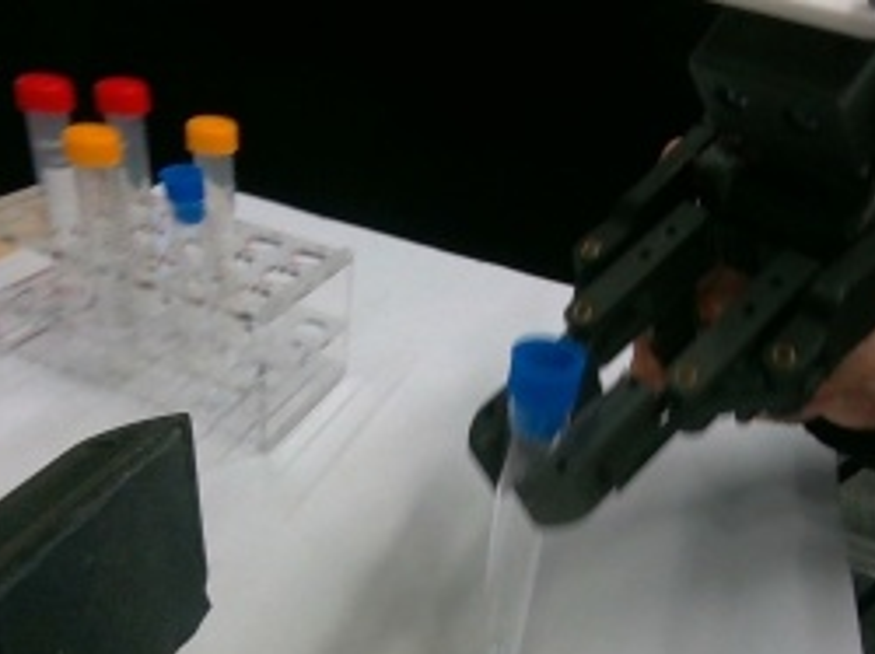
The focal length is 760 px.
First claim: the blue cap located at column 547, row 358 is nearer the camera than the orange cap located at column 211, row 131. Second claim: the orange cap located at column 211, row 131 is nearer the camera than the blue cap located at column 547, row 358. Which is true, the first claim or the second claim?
the first claim
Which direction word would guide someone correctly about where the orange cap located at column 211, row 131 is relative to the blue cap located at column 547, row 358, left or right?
left
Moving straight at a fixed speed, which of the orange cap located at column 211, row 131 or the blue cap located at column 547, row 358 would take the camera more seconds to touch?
the orange cap
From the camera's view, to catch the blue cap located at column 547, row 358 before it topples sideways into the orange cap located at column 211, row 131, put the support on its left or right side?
left
